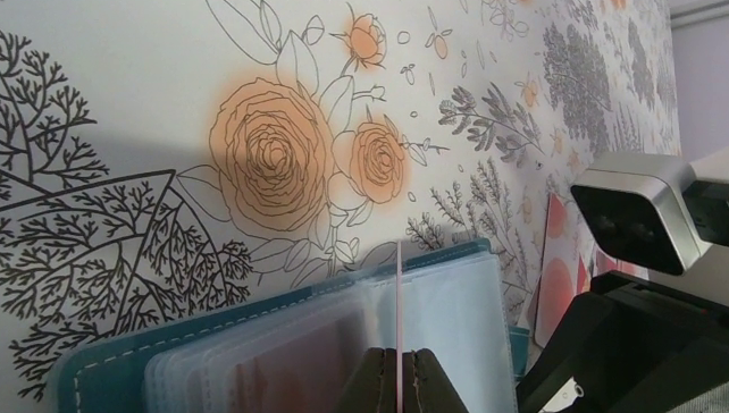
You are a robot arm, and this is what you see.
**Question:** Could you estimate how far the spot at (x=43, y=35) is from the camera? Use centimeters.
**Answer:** 8.9

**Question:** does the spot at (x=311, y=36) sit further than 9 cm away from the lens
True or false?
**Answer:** True.

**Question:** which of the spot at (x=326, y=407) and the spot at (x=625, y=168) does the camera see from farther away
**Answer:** spot at (x=625, y=168)

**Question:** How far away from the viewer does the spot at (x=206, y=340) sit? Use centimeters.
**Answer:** 9.9

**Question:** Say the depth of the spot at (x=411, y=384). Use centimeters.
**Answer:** 7.7

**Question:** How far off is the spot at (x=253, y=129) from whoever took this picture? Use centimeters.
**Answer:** 12.2

